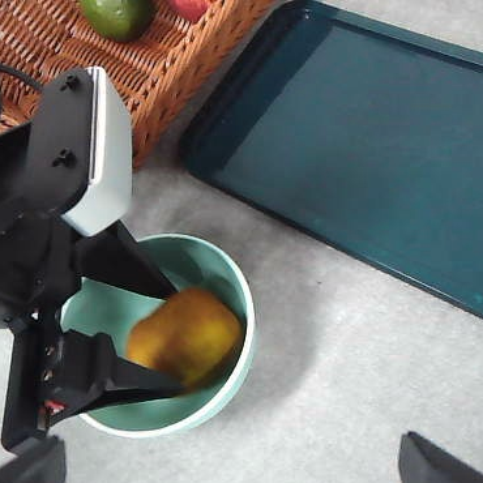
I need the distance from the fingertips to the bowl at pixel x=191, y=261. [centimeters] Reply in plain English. The straight-line distance between the gripper tips and the bowl at pixel x=191, y=261 is 25 centimeters.
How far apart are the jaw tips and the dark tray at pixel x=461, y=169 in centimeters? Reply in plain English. The Euclidean distance from the gripper fingertips to the dark tray at pixel x=461, y=169 is 31 centimeters.
